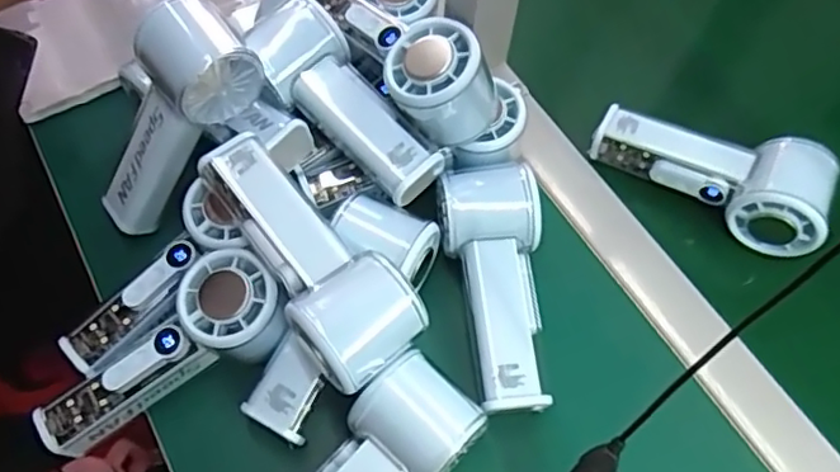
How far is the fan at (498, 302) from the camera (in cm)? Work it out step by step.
Opposite edges: (485, 165), (509, 411)
Real size ~ 15.0 cm
Size in pixels = sqrt((509 - 485)**2 + (411 - 165)**2) = 247 px
Focal length ~ 710 px
Depth = focal length * real size / size in pixels = 710 * 15.0 / 247 = 43.1 cm
